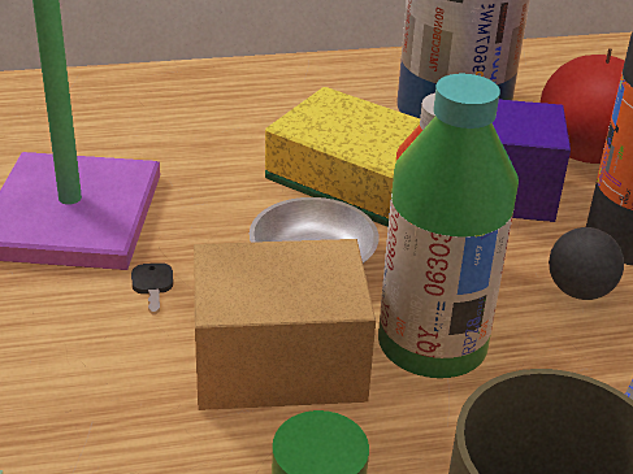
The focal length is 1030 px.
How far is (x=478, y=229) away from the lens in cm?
49.8

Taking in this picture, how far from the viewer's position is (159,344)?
56.8cm

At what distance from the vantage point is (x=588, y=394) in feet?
1.42

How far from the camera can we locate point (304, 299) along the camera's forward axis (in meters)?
0.51

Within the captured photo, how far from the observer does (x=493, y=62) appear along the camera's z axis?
2.390ft

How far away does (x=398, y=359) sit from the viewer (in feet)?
1.83

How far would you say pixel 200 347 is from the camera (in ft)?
1.65
